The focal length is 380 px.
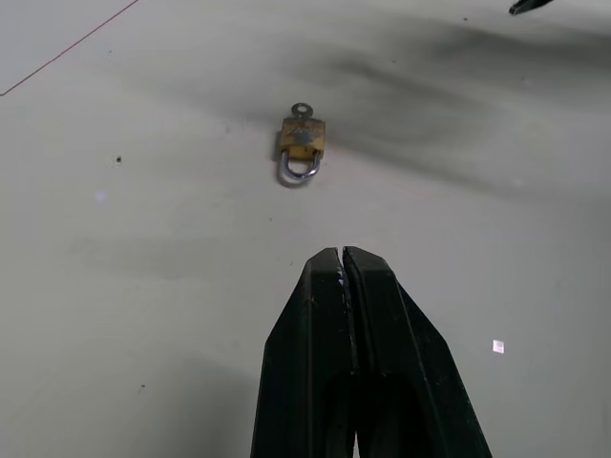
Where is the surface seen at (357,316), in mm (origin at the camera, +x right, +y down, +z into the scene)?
(9, 16, 70)

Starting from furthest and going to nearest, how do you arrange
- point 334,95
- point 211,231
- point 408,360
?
point 334,95 → point 211,231 → point 408,360

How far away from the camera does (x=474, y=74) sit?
0.25m

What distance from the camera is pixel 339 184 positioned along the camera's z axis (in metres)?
0.19

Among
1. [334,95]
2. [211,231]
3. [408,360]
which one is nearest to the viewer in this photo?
[408,360]

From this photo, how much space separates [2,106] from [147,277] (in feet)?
0.50

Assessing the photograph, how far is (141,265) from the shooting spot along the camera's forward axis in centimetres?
15.5

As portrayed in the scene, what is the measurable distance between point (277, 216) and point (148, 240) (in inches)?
2.25

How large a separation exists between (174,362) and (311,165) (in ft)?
0.37

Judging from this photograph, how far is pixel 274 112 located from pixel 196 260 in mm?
102

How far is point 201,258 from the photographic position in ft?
0.52

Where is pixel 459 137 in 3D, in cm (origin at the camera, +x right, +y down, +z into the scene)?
(8.7, -5.3, 21.3)

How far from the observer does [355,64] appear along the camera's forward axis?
9.72 inches

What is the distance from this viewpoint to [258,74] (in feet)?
0.77

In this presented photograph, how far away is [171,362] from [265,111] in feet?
0.47

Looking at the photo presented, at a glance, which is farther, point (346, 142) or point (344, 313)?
point (346, 142)

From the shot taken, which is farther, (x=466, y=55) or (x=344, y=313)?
(x=466, y=55)

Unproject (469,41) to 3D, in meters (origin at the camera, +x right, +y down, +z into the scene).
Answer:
(0.118, -0.137, 0.270)

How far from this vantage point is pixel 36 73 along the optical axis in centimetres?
22.8

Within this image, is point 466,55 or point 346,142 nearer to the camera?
point 346,142

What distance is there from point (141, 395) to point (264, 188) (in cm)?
10.2

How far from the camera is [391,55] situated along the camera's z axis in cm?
25.5

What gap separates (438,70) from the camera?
0.817ft
